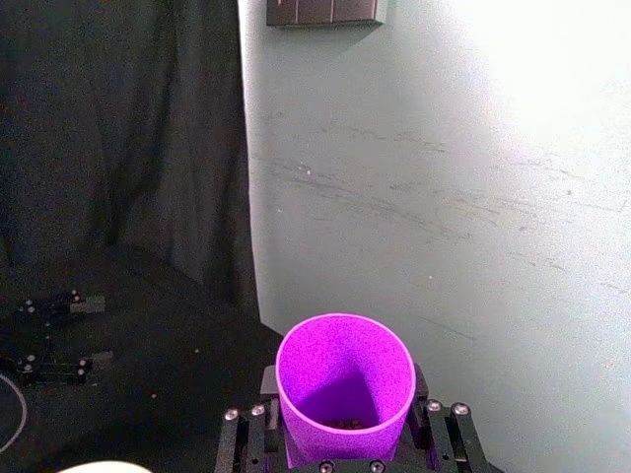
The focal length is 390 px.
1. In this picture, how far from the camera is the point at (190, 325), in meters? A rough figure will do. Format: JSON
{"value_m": 0.61}
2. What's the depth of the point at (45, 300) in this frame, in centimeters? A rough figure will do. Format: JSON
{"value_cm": 41}
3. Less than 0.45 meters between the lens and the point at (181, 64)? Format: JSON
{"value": false}
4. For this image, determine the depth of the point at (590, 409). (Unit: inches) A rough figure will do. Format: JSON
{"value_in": 24}
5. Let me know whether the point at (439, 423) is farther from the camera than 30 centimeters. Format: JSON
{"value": false}
